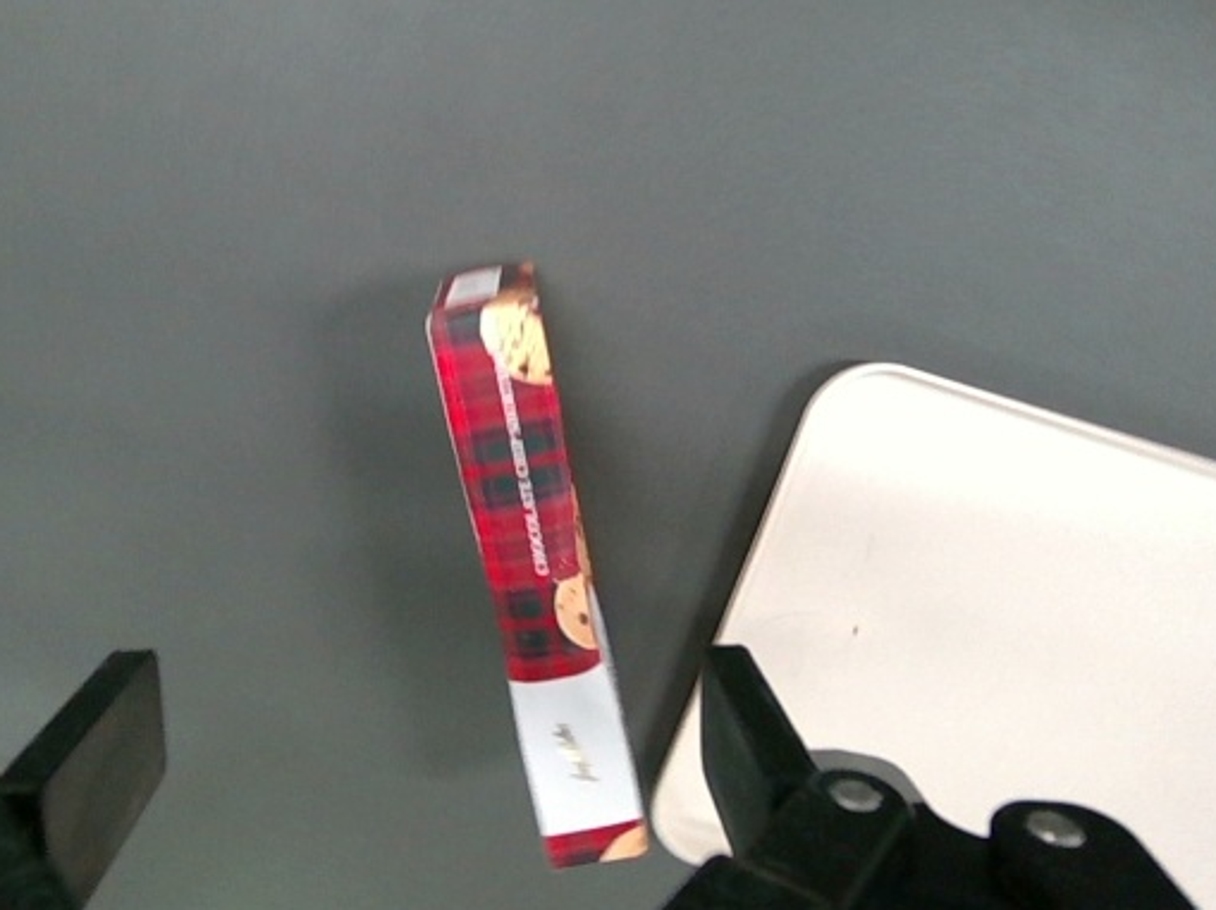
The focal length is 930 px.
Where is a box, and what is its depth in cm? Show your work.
Location: (526, 533)
Edges: (486, 577), (587, 556)
Apparent size = √((587 − 486)² + (577 − 556)²) = 103 px
Actual size ≈ 3.8 cm
Depth = focal length × actual size ÷ apparent size = 930 × 3.8 ÷ 103 = 34.3 cm
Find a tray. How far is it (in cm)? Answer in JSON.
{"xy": [1011, 629], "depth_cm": 45.5}
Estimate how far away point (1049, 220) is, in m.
0.414
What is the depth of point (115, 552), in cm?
43.0
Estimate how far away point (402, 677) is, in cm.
45.0
